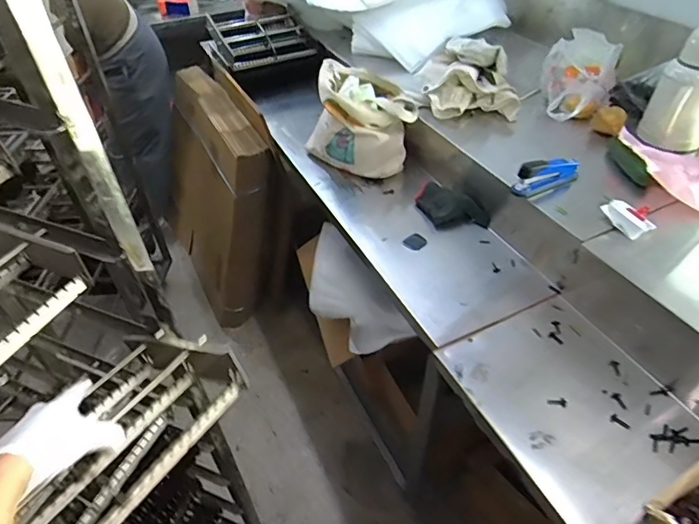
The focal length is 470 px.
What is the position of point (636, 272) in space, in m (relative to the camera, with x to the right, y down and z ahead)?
(0.475, 0.018, 0.781)

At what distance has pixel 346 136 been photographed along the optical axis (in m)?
1.178

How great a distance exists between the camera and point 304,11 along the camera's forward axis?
5.078ft

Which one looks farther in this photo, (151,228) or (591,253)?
(151,228)

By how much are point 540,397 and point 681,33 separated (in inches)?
37.48

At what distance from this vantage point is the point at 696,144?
1046 millimetres

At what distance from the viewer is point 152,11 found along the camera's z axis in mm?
2176

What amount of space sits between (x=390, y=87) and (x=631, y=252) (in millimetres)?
729

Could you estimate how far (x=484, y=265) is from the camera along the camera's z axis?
100.2cm

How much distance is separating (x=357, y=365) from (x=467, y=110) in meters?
0.837

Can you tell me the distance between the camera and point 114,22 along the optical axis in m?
1.640

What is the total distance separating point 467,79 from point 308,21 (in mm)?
687

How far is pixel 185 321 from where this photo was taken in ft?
6.020

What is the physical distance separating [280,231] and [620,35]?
1.175 m

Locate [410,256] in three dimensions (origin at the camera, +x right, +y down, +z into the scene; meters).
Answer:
(0.134, -0.011, 1.037)

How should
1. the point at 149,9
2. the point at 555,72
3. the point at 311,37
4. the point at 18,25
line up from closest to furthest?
1. the point at 18,25
2. the point at 555,72
3. the point at 311,37
4. the point at 149,9

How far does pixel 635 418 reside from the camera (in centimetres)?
74.0

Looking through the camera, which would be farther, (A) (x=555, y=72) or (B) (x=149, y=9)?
(B) (x=149, y=9)

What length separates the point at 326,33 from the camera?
5.097 feet

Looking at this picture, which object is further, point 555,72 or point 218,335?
point 218,335

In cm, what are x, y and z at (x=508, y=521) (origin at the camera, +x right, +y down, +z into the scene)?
(40.6, 66.0, 120.2)

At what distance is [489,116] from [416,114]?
184mm

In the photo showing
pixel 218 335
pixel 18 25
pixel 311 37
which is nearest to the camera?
pixel 18 25
